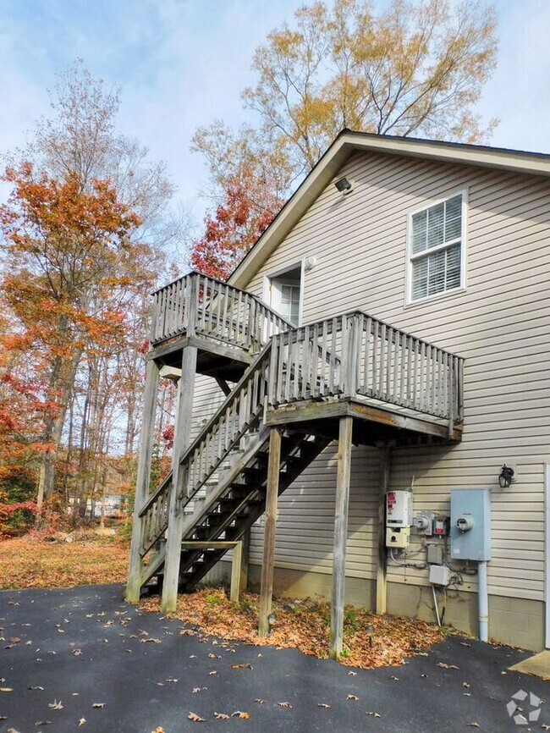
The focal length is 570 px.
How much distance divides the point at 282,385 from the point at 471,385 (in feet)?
8.94

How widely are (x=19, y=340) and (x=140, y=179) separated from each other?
8.69 m

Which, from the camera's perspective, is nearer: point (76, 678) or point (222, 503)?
point (76, 678)

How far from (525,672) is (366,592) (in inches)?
125

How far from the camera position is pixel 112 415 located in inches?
1041

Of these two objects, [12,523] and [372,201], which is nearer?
[372,201]

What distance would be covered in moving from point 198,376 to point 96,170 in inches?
457

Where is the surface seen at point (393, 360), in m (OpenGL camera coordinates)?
(1.60, 0.07, -7.69)

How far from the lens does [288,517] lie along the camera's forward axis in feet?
34.7

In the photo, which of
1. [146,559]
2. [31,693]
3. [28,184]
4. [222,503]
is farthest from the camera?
[28,184]

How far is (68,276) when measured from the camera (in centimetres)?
2053

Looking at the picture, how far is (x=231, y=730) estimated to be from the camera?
4.32 m

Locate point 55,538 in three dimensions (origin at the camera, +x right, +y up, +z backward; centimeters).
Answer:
(-711, -558, -1834)

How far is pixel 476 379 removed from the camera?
805 centimetres

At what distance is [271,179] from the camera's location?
73.8 feet

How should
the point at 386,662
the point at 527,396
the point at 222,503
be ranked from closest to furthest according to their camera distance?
1. the point at 386,662
2. the point at 527,396
3. the point at 222,503

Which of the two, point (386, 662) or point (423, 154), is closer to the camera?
point (386, 662)

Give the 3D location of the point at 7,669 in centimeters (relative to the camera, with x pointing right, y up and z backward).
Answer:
(-261, -295, -551)

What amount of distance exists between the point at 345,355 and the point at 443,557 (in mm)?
3322

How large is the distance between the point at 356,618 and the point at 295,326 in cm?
585

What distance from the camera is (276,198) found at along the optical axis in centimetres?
2223

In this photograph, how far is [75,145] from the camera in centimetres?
2094

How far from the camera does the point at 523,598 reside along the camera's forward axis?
22.7 feet
